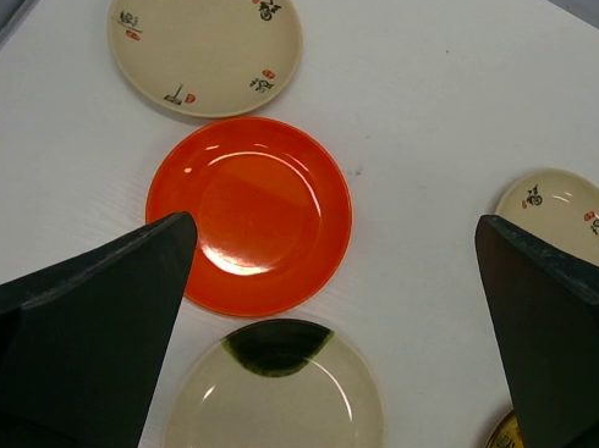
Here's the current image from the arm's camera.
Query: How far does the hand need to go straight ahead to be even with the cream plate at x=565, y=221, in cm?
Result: 16.5 cm
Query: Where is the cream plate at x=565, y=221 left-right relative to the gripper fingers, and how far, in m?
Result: Right 0.204 m
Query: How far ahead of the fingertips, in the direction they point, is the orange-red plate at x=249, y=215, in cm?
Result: 12.3 cm
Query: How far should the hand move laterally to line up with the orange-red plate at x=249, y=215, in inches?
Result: Left 2.9 in
